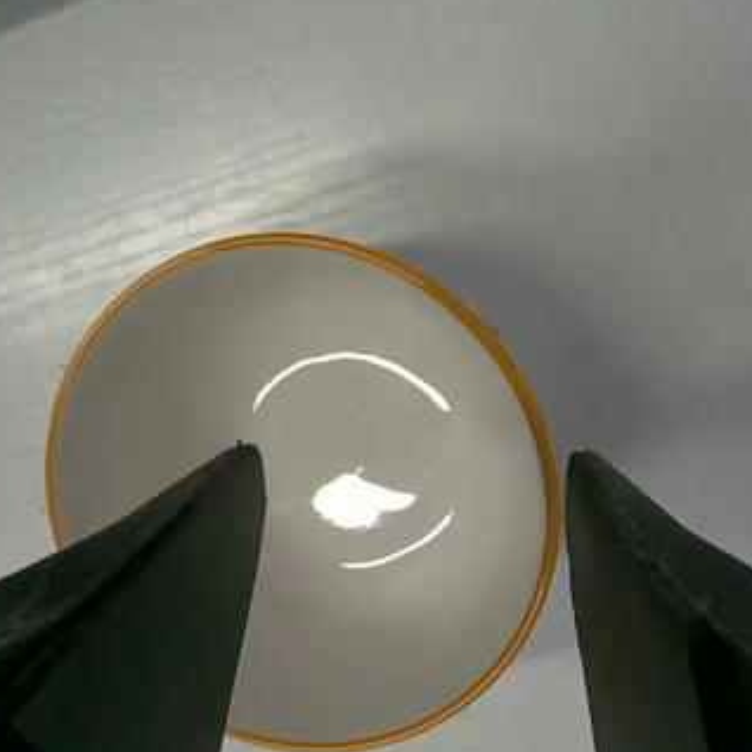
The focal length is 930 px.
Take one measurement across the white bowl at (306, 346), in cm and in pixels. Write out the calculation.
Real span ≈ 11.3 cm
Opposite edges: (135, 282), (493, 679)
Span in pixels = √((493 - 135)² + (679 - 282)²) = 535 px
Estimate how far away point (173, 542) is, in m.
0.106
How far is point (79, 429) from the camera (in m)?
0.205
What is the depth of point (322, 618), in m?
0.236
